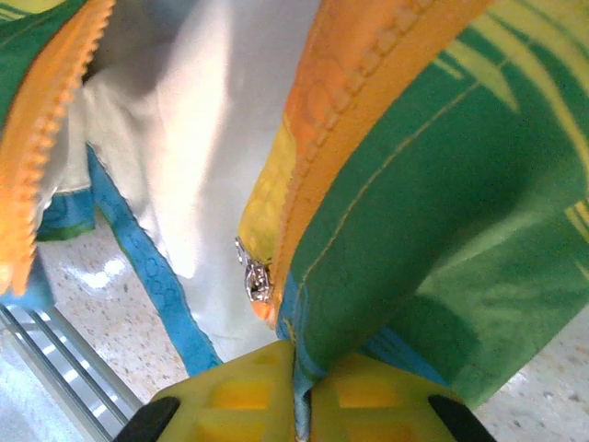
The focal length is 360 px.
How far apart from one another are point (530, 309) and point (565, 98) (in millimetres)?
53

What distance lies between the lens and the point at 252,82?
11.8 cm

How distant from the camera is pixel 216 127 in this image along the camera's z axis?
0.425 feet

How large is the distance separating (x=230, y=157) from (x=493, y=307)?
0.318 ft

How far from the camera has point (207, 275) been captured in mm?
155

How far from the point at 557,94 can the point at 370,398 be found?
0.07m

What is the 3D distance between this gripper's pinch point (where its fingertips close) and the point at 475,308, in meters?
0.05

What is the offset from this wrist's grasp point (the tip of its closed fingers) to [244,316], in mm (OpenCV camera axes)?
(-23, 3, 56)

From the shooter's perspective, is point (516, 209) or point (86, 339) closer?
point (516, 209)

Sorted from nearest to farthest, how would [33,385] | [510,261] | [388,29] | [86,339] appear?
[388,29] → [510,261] → [86,339] → [33,385]

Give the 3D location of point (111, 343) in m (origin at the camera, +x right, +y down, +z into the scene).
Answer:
(-0.109, 0.071, 0.212)

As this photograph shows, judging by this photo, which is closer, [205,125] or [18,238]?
[18,238]

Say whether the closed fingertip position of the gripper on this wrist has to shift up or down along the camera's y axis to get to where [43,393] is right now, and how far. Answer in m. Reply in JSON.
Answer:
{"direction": "down", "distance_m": 0.096}

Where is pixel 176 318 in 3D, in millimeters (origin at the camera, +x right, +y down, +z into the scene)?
(-58, 45, 174)

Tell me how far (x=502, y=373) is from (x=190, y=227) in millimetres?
121

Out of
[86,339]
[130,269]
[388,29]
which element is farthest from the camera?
[86,339]

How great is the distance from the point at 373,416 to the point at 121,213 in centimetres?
16.0

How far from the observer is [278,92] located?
0.12 m

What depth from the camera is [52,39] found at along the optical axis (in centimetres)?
7.5

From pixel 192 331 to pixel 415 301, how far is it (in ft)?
0.36

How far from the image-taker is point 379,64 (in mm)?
72

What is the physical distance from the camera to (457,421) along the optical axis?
0.06 metres

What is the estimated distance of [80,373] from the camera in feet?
0.80

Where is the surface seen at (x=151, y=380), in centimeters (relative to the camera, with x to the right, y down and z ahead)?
(-8.0, 8.6, 19.8)

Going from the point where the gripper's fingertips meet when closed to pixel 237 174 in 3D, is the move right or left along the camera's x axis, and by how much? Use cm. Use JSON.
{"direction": "left", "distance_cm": 2.3}

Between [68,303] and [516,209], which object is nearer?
[516,209]

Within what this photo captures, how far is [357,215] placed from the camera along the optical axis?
0.248ft
